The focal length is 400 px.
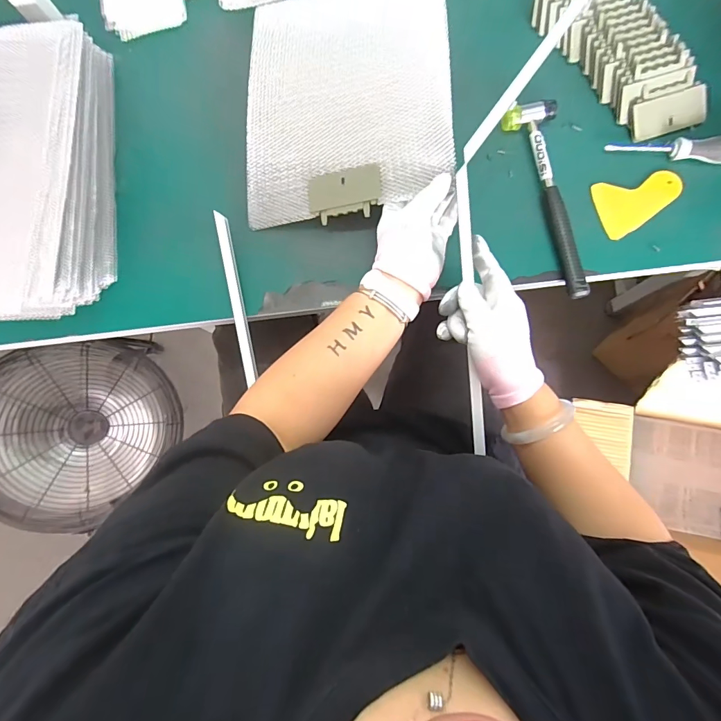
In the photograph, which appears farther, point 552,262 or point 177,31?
point 177,31

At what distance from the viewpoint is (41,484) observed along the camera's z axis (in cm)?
86.4

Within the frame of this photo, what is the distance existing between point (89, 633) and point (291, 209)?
0.434 m

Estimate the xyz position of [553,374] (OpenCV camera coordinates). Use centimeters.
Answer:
(58.5, 4.3, 121.6)

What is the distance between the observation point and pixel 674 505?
938 mm

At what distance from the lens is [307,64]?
50.4 centimetres

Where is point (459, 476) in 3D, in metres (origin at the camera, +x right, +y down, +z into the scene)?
(0.078, 0.092, 0.317)

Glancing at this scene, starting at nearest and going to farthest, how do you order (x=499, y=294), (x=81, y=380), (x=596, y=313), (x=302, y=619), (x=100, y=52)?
(x=302, y=619) → (x=499, y=294) → (x=100, y=52) → (x=81, y=380) → (x=596, y=313)

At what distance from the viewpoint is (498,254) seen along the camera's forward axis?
505mm

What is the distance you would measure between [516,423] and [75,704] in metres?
0.378

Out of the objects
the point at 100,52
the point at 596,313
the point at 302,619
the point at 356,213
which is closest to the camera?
the point at 302,619

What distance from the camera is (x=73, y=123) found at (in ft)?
1.479

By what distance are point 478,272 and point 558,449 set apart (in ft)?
0.639

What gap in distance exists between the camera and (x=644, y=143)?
1.593 ft

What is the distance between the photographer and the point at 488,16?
525mm

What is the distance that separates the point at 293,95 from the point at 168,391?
2.758 ft

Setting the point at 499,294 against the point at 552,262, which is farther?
the point at 552,262

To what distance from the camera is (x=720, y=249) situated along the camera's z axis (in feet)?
1.631

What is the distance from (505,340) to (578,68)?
1.253 feet

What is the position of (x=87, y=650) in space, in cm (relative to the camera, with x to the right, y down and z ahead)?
(-11.4, 12.1, 16.8)

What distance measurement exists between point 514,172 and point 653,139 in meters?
0.169

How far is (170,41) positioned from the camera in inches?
21.85

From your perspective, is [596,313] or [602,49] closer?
[602,49]
